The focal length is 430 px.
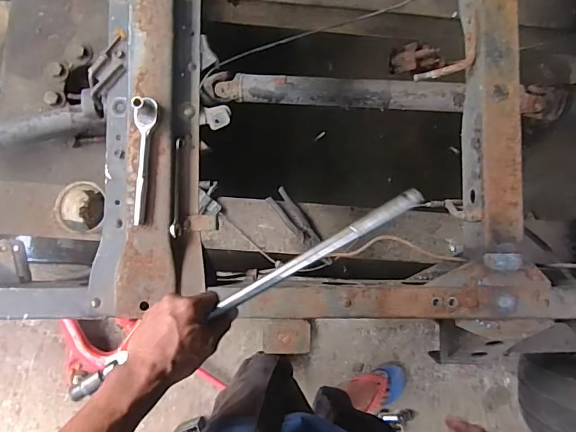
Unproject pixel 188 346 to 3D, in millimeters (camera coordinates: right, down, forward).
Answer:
(-106, 139, 456)

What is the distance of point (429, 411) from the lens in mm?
1245

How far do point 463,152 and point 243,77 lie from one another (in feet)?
1.774

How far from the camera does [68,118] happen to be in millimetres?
979

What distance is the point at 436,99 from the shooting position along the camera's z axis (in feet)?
3.212

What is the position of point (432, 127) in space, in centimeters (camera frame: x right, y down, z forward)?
(47.9, -29.3, 142.2)

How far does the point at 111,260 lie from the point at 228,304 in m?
0.264

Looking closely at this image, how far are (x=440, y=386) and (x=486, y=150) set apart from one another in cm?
84.6

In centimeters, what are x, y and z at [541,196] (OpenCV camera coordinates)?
(78.3, -6.0, 132.1)

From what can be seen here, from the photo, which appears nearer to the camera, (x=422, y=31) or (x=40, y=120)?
(x=40, y=120)

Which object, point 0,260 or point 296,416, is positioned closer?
point 296,416

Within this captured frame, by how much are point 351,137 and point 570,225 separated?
2.204 feet

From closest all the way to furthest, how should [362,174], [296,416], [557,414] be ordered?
[296,416] → [557,414] → [362,174]

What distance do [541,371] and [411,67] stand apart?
81.2 centimetres

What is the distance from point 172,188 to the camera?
2.161ft

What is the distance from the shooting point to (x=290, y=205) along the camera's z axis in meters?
1.036

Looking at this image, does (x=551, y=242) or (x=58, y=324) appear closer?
(x=551, y=242)

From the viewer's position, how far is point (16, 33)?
1.049m

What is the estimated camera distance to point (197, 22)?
0.692 metres

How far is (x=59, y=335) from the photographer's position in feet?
4.103

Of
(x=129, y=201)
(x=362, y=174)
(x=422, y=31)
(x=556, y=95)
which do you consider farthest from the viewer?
(x=362, y=174)

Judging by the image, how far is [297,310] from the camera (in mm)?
659

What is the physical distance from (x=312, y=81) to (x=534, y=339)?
2.425 feet
